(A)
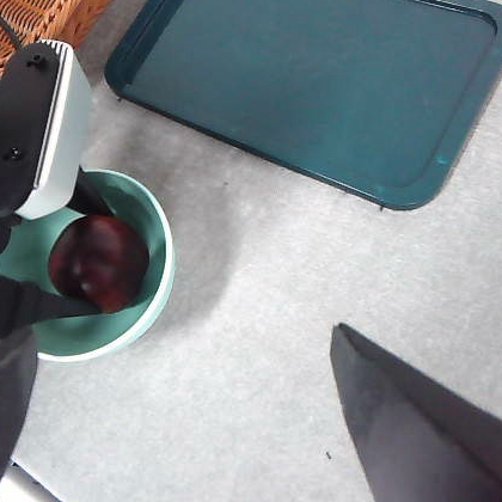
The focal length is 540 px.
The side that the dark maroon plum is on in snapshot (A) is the left.
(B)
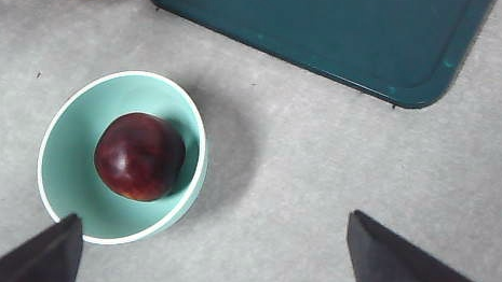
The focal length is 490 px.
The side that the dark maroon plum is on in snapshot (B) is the left.
